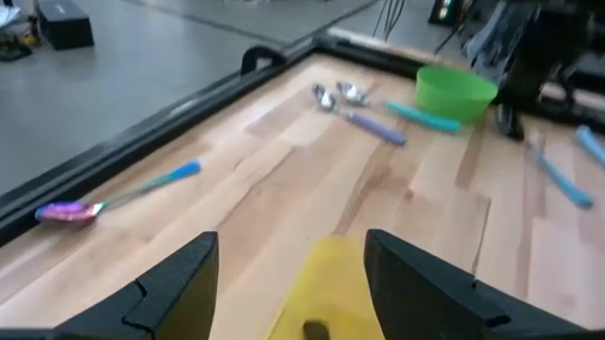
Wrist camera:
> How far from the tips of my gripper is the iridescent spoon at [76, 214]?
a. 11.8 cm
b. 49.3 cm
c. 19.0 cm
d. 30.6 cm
d. 30.6 cm
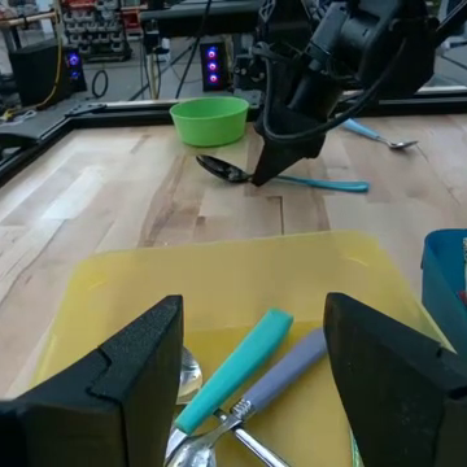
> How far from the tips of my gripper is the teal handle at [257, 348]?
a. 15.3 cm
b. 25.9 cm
a. 15.3 cm
